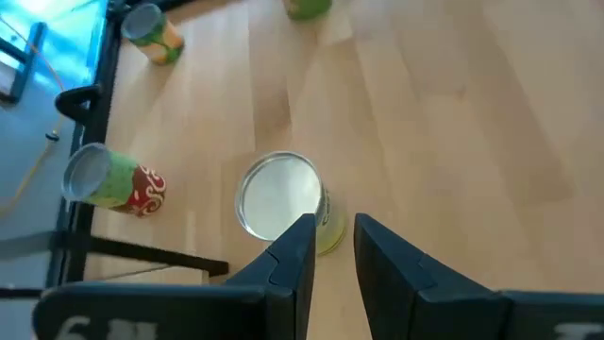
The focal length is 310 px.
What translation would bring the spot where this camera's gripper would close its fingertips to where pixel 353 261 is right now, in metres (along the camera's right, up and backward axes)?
(0.035, -0.063, -0.175)

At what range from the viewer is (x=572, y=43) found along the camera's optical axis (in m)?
0.292

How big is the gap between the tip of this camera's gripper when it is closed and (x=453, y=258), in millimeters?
197

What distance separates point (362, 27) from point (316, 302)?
12.68 inches

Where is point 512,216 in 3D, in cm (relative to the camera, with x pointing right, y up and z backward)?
(17.6, -3.7, -25.6)

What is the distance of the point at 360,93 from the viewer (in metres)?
0.346

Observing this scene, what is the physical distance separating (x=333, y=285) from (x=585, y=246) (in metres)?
0.202

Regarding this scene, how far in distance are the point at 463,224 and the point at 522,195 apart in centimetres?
5.4

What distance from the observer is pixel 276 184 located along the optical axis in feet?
0.758

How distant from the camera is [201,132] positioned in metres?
0.401

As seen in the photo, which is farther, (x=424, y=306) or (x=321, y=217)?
(x=321, y=217)

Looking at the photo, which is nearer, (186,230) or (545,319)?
(545,319)

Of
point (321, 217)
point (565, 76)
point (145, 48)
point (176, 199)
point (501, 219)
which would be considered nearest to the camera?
point (321, 217)

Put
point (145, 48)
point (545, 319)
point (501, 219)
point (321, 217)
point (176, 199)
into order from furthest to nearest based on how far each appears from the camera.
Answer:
point (145, 48) > point (176, 199) > point (501, 219) > point (321, 217) > point (545, 319)

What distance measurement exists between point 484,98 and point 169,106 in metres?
0.398

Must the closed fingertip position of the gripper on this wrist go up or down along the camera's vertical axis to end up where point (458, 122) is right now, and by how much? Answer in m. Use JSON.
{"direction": "up", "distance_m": 0.069}

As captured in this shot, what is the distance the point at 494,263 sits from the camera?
248mm

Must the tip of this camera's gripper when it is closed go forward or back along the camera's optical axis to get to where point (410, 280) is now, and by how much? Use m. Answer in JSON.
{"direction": "back", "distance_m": 0.049}

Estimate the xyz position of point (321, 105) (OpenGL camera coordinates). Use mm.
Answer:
(20, 79, -357)

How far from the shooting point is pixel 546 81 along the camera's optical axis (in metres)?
0.286

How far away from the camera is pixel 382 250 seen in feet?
0.245

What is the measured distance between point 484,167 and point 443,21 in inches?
7.19

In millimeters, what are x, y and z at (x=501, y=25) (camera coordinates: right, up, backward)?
(210, 157, -322)

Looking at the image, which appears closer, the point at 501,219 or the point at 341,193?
the point at 501,219

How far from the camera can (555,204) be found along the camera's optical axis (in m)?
0.249

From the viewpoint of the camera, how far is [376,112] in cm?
33.1

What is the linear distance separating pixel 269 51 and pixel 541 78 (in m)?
0.312
